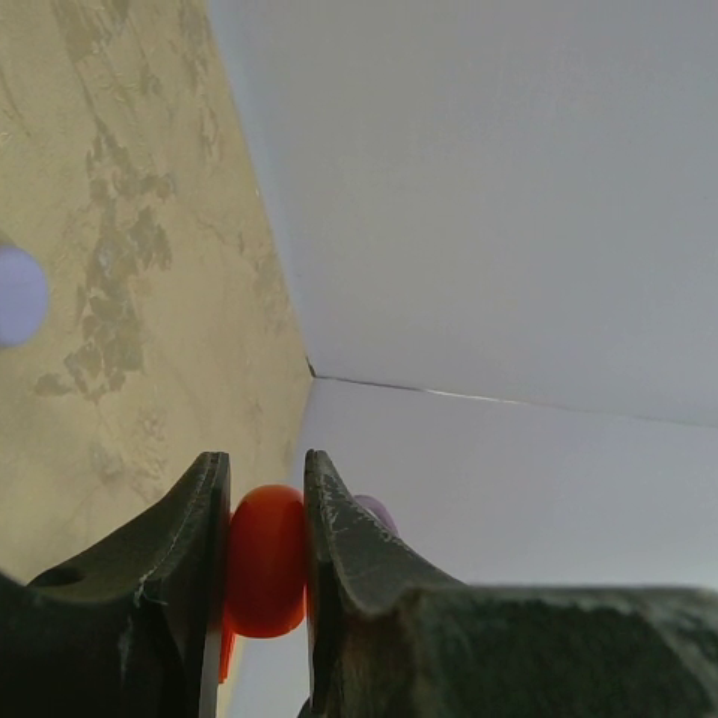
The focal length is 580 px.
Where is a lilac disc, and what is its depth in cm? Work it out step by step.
Pixel: (2, 283)
Edges: (0, 246), (0, 346)
Size in the image = 346 - 246 = 100 px
Real size ≈ 4.7 cm
Distance from the camera = focal length · real size / size in the image = 580 · 4.7 / 100 = 27.3 cm
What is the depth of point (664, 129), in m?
0.499
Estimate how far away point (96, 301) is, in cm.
37.4
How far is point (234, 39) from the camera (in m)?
0.508
